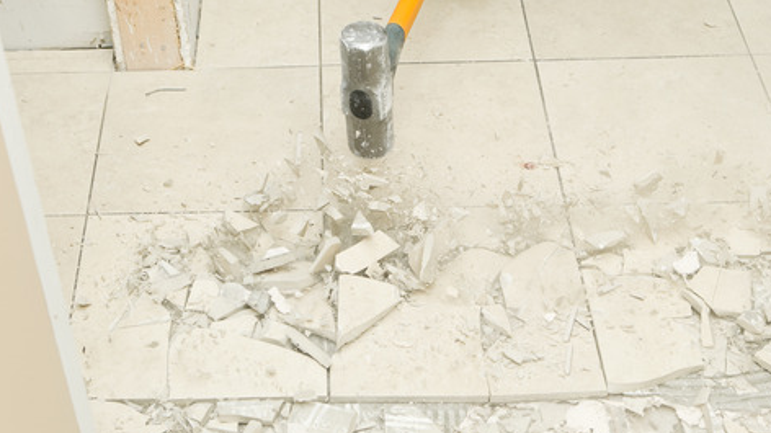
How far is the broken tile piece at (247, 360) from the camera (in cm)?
156.1
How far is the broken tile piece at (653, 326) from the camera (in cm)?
162.2
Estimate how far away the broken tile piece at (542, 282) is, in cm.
169.1
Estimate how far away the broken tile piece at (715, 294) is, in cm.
167.6
